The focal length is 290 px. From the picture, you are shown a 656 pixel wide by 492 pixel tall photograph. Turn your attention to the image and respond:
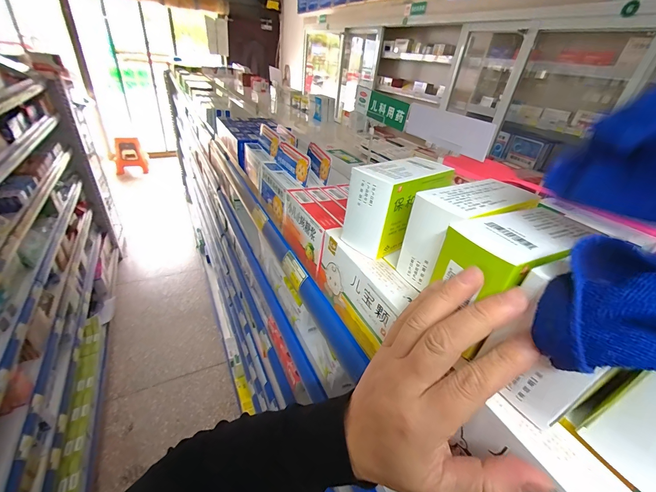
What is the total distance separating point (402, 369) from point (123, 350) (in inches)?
73.95

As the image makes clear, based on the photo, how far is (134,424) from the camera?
4.529 feet

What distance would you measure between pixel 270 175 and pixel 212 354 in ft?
4.90

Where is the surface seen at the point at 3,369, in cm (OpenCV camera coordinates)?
(-85.8, 32.6, 77.2)

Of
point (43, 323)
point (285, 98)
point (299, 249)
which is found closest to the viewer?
point (299, 249)

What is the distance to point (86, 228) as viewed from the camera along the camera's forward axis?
5.429 feet

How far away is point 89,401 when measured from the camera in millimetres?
1223

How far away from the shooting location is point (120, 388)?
56.73 inches

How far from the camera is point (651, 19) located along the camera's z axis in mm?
1011

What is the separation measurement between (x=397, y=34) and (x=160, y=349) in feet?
9.21

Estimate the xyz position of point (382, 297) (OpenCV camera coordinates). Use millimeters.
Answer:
(53, 50, 284)

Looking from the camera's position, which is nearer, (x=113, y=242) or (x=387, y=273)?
(x=387, y=273)

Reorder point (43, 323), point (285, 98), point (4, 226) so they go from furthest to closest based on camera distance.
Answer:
1. point (285, 98)
2. point (43, 323)
3. point (4, 226)

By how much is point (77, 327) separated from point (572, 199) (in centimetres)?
178.1

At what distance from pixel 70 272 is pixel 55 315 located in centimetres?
27.5

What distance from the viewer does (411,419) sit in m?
0.18

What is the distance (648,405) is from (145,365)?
74.50 inches

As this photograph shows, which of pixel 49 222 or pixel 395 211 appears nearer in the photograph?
pixel 395 211

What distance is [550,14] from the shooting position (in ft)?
4.15

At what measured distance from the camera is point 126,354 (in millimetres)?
1582

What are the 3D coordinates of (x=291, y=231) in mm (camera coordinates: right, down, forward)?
(-60, -23, 480)

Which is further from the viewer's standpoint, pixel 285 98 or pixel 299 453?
pixel 285 98

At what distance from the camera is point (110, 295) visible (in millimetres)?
1698
